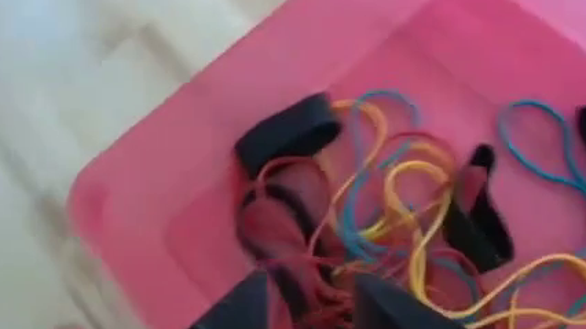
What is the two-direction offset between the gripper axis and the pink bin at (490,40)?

Right: 106 millimetres, then up: 62 millimetres.

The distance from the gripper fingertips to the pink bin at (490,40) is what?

206 millimetres.

